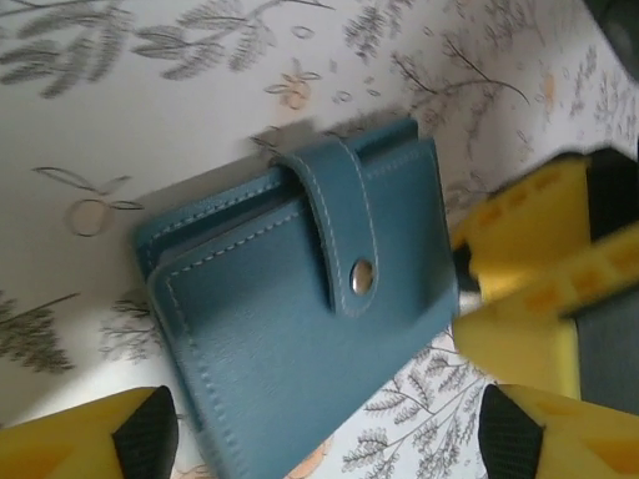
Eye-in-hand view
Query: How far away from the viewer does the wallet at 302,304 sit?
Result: Roughly 12.6 centimetres
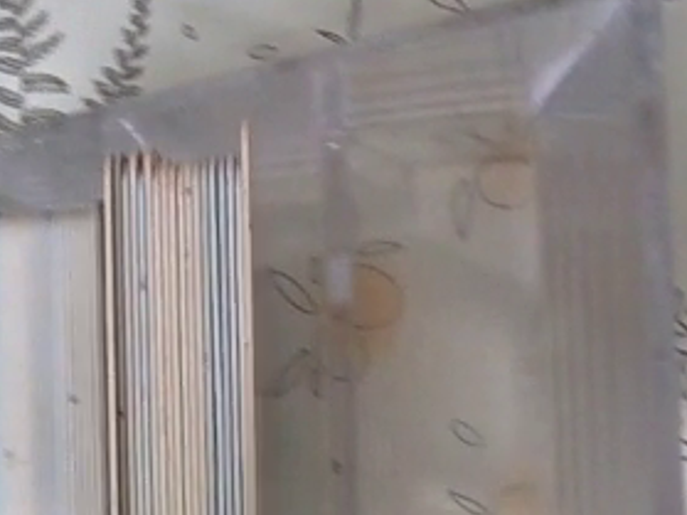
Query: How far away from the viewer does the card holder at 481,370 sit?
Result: Roughly 15.8 centimetres
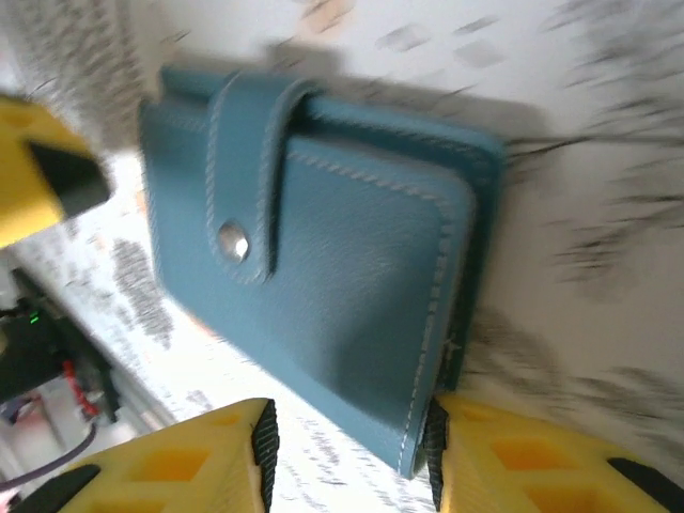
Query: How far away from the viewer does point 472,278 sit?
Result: Roughly 7.7 centimetres
